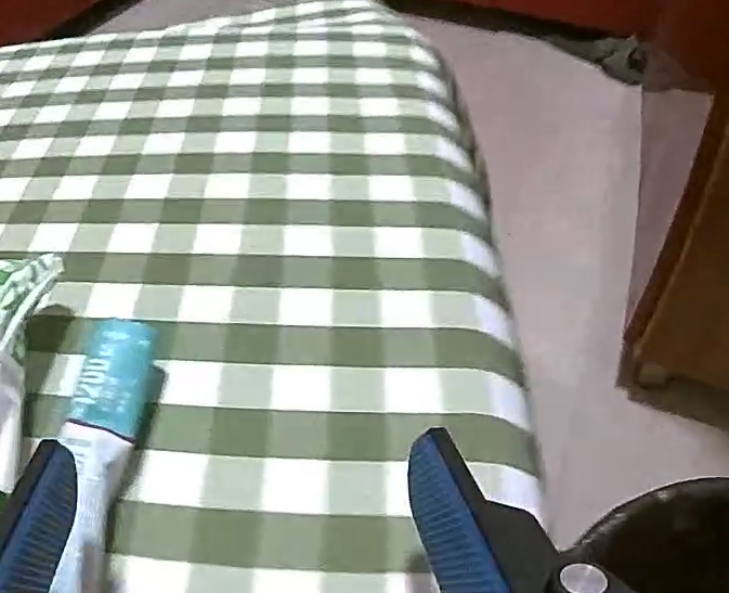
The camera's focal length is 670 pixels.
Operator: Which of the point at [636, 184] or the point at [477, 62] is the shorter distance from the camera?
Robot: The point at [636, 184].
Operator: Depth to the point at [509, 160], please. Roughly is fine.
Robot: 1.3m.
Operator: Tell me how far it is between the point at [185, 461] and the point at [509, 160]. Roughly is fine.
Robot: 1.2m.
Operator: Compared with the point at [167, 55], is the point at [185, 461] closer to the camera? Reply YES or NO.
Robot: YES.
